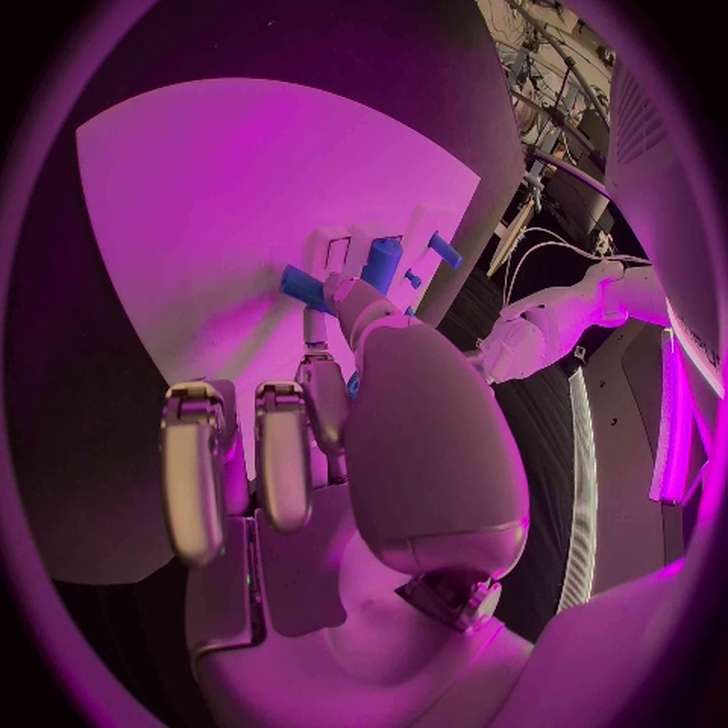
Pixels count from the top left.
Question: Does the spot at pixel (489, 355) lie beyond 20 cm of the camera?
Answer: yes

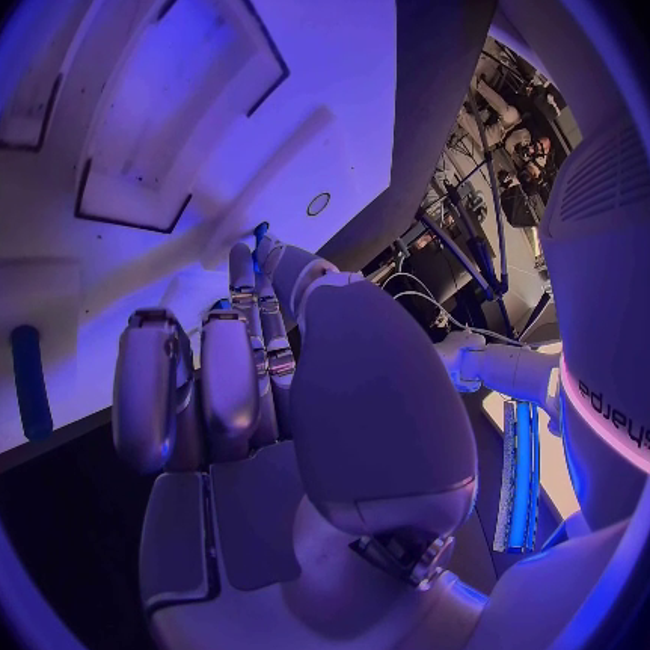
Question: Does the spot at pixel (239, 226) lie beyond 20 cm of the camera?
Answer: no

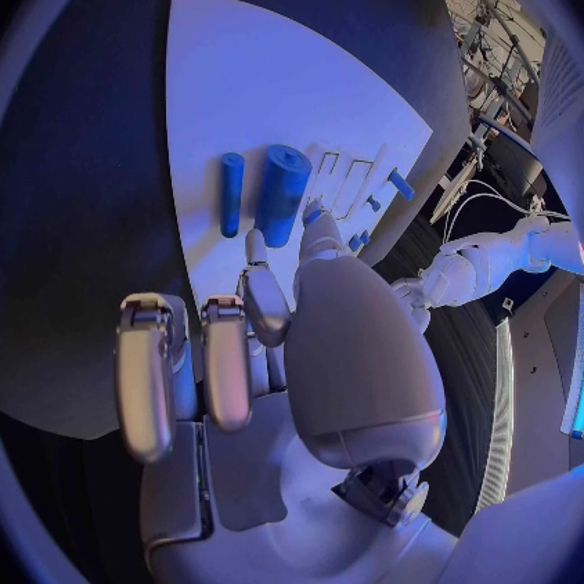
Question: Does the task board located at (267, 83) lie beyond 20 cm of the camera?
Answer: no

